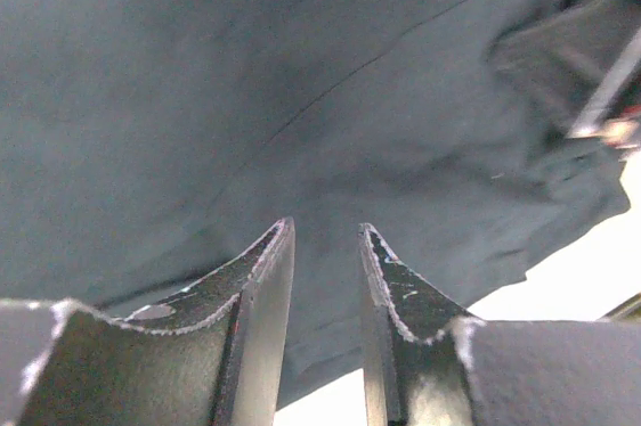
camera to the dark cloth at pixel (322, 73) distance pls
Report lengths in centimetres. A rough figure will do. Return JSON.
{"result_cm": 22}
